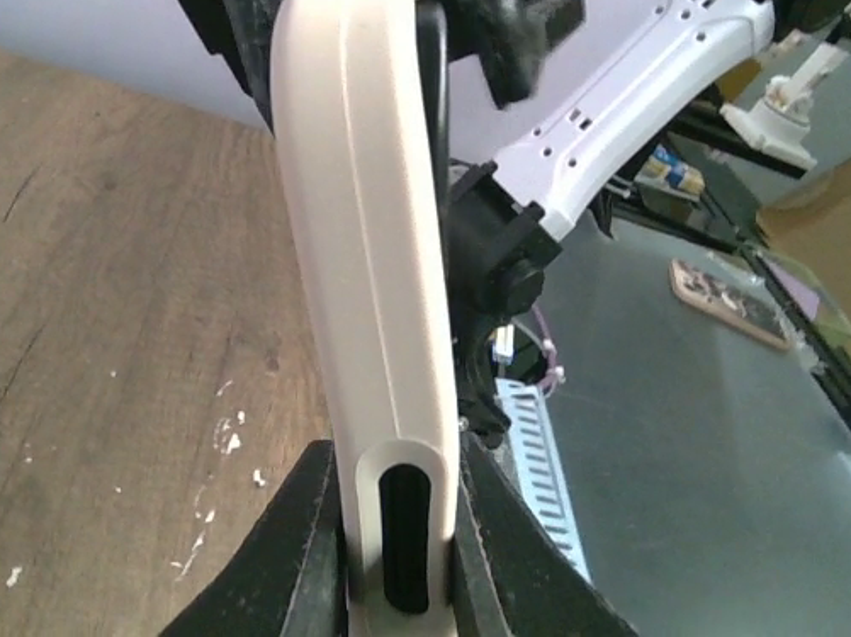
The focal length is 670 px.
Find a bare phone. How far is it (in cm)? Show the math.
Pixel: (700, 289)
Opposite edges: (671, 275), (785, 333)
Apparent size = sqrt((785 - 671)**2 + (333 - 275)**2) = 128 px
Real size ~ 15.2 cm
Distance from the camera = focal length * real size / apparent size = 670 * 15.2 / 128 = 79.6 cm
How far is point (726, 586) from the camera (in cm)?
46.3
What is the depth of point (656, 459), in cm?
53.5
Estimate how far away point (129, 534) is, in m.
0.344
